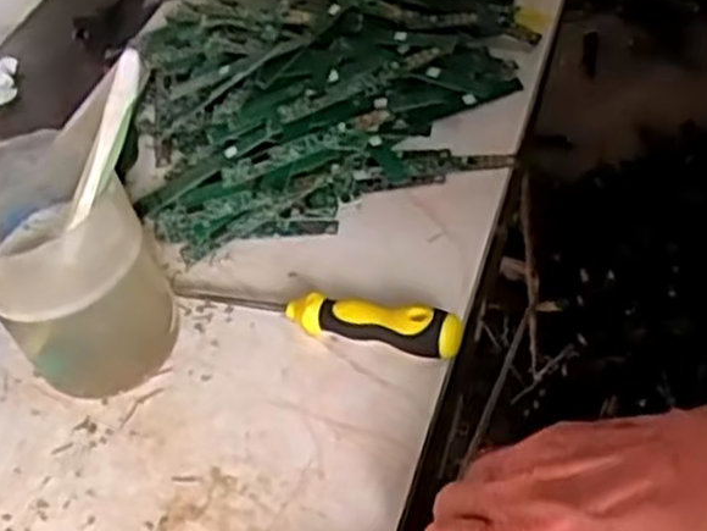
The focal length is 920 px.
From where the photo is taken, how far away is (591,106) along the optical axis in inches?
41.71

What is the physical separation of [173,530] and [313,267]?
15.0 cm

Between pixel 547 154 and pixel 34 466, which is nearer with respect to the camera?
pixel 34 466

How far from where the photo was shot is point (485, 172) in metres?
0.502

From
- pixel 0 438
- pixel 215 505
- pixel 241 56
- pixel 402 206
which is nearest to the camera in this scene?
pixel 215 505

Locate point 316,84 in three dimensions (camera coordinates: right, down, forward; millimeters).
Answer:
(-21, -102, 520)

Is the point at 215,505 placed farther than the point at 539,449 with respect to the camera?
Yes

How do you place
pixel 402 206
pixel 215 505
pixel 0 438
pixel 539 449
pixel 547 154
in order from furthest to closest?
pixel 547 154, pixel 402 206, pixel 0 438, pixel 215 505, pixel 539 449

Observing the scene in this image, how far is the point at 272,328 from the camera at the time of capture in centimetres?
45.2

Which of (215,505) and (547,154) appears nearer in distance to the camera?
(215,505)

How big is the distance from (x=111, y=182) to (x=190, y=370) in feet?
0.343

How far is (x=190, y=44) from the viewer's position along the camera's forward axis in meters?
0.593

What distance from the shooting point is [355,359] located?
1.414 ft

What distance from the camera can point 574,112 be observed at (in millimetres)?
1054

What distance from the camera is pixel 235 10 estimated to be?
22.91 inches

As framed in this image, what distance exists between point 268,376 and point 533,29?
277 mm

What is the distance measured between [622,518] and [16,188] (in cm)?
29.0

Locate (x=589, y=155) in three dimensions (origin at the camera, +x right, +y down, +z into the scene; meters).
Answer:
(0.274, -0.128, 1.070)

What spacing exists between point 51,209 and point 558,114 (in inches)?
29.25

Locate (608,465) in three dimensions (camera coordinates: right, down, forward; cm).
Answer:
(8.4, 6.6, 30.4)

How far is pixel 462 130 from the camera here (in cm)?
52.5

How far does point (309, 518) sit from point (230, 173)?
0.659 feet

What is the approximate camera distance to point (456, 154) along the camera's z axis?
1.687ft
